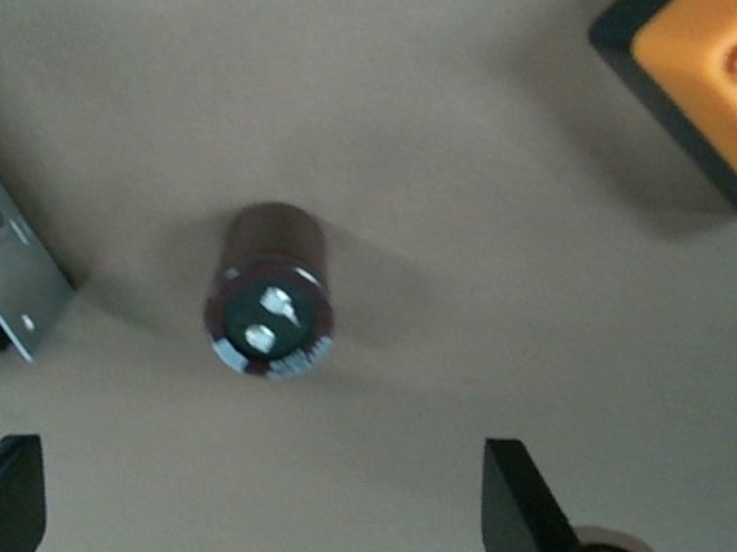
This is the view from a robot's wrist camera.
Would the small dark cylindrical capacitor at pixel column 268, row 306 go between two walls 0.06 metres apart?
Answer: Yes.
